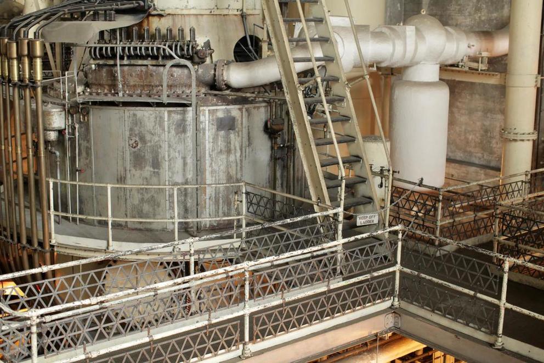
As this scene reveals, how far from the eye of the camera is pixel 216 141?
1318 cm

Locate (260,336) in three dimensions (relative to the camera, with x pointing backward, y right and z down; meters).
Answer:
(-9.21, -0.14, 1.79)

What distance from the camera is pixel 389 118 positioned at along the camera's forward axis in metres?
15.7

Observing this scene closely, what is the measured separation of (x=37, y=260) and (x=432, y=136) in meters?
7.54

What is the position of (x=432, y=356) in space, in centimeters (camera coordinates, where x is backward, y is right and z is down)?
(-1211, 244, 265)

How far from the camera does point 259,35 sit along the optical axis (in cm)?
1427

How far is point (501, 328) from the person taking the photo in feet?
30.2

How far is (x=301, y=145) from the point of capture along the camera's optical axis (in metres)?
11.9

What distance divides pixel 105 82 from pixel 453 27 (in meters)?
7.04

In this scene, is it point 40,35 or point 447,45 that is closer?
point 40,35

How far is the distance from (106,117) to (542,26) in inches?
343

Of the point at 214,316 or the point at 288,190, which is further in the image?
the point at 288,190

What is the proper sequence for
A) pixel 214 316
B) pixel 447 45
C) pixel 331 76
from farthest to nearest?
1. pixel 447 45
2. pixel 331 76
3. pixel 214 316

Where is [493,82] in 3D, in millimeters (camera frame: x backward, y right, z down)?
(-15648, 4357, -1939)

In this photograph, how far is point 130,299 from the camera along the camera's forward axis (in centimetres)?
827

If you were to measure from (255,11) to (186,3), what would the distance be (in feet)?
4.56

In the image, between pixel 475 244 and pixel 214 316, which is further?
pixel 475 244

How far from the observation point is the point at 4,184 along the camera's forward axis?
12.7m

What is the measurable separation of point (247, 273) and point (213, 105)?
194 inches

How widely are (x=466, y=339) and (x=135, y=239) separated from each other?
5687 millimetres

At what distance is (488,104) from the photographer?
17.5m

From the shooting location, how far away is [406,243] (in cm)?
1284

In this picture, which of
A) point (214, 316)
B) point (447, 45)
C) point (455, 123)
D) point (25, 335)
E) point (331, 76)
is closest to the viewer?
point (25, 335)
